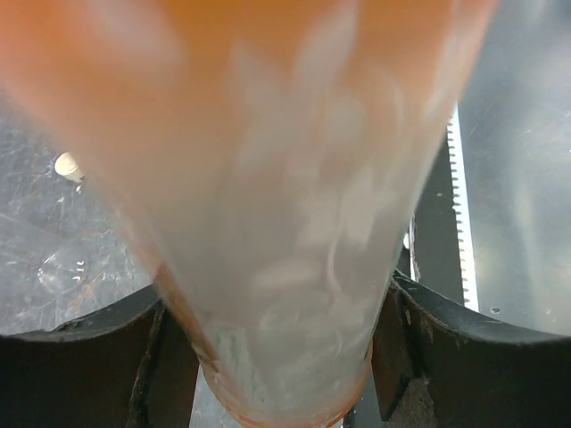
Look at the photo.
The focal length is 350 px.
What depth would a depth sensor at the camera report for the point at (46, 275)? Round it. Tell me briefly.
The point at (46, 275) is at a depth of 41 cm.
Please report the distance between the lens and the point at (158, 409). Round it. Answer in a sentence.
From the lens, the point at (158, 409) is about 9 cm away.
Which has more distance from the camera: the point at (463, 279) or the point at (105, 389)? Answer in a sentence.
Of the point at (105, 389) and the point at (463, 279), the one sitting further away is the point at (463, 279).
